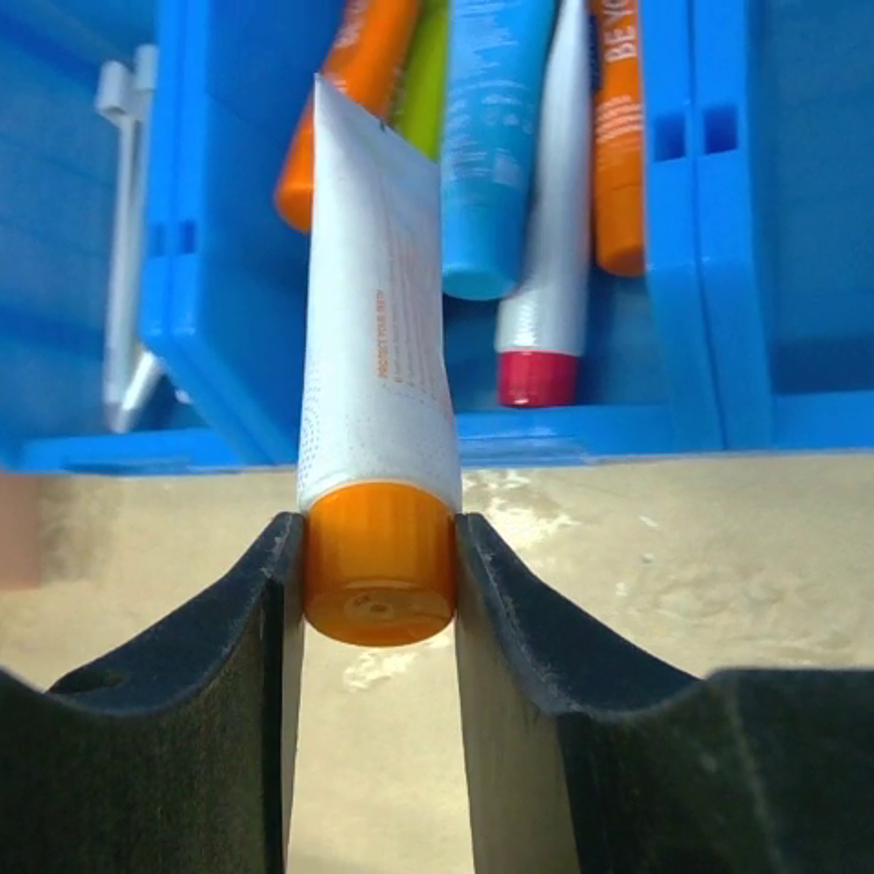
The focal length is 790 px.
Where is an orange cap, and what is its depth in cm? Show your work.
Pixel: (383, 528)
Edges: (379, 483), (379, 645)
Size in the image = 645 - 483 = 162 px
Actual size: about 3.0 cm
Depth = focal length * actual size / size in the image = 790 * 3.0 / 162 = 14.6 cm
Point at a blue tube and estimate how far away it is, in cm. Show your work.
Pixel: (485, 201)
Edges: (443, 145), (534, 151)
Size in the image = sqrt((534 - 443)^2 + (151 - 145)^2) = 91 px
Actual size: about 3.1 cm
Depth = focal length * actual size / size in the image = 790 * 3.1 / 91 = 26.9 cm
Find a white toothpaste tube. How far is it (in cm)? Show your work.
Pixel: (377, 417)
Edges: (306, 362), (443, 362)
Size in the image = 443 - 306 = 137 px
Actual size: about 2.7 cm
Depth = focal length * actual size / size in the image = 790 * 2.7 / 137 = 15.6 cm
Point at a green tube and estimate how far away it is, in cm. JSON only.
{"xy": [421, 108], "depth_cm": 28.6}
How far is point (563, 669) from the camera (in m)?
0.077
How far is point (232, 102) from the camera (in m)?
0.255
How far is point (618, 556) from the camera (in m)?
0.283
